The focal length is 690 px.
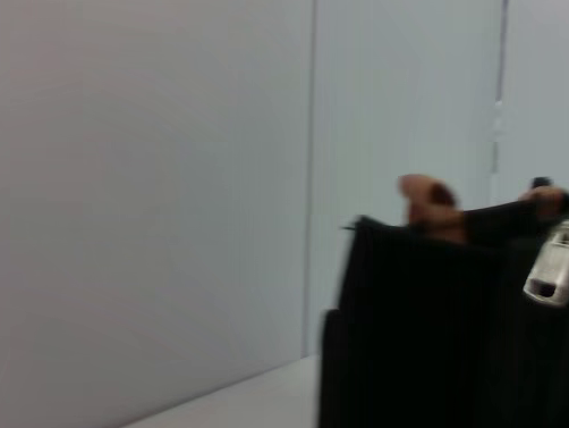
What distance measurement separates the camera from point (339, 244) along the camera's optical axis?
0.71 m

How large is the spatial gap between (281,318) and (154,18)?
11.85 inches

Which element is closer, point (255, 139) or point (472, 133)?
point (255, 139)

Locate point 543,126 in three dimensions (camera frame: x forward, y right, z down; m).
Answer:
(0.903, 0.339, -0.114)

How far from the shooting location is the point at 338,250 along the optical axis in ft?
2.34

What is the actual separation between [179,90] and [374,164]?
0.28 metres

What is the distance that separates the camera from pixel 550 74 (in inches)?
34.93

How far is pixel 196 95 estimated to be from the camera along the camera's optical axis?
1.769ft

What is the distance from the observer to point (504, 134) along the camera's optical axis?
0.94 meters

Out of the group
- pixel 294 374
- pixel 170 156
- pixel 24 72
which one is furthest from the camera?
pixel 294 374

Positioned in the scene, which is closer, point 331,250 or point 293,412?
point 293,412

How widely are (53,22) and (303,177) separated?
280 mm

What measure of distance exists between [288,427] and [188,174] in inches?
8.46

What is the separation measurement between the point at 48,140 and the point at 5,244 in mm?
71

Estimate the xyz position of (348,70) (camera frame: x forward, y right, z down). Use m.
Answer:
(0.685, 0.064, -0.143)

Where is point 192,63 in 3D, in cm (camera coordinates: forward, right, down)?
(53.2, -7.1, -11.6)

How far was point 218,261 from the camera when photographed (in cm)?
58.2

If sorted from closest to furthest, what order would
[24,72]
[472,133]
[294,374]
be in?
[24,72] < [294,374] < [472,133]

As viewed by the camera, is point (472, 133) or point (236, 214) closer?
point (236, 214)

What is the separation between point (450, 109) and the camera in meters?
0.84

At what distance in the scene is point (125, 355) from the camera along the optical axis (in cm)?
52.3

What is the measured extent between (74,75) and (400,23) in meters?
0.40

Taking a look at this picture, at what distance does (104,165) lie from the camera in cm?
48.5
